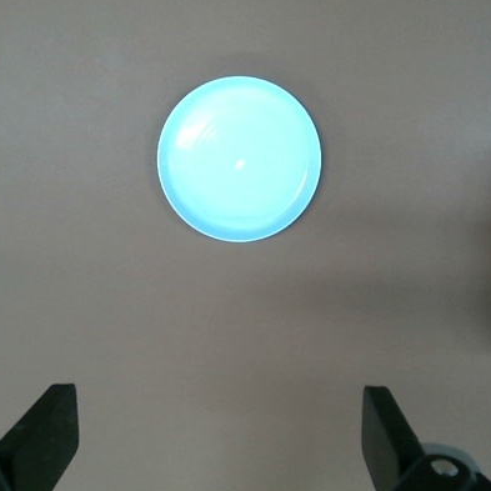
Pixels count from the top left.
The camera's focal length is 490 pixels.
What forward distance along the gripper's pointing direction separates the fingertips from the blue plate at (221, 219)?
roughly 0.411m

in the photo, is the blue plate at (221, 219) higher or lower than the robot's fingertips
higher

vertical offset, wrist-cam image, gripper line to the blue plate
0.039m up

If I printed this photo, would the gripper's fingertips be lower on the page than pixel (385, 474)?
no

